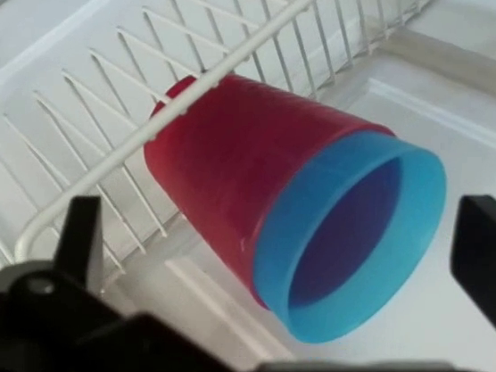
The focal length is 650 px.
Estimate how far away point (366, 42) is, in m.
0.348
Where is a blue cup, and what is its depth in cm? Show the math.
Position in the image: (305, 216)
Edge pixels: (283, 323), (408, 142)
Apparent size = √((408 - 283)² + (323 - 142)²) = 220 px
Real size ≈ 6.8 cm
Distance from the camera = focal length × real size / apparent size = 650 × 6.8 / 220 = 20.1 cm
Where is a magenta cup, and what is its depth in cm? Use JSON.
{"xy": [243, 145], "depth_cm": 22.1}
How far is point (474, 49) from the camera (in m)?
0.323
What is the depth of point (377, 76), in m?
0.336
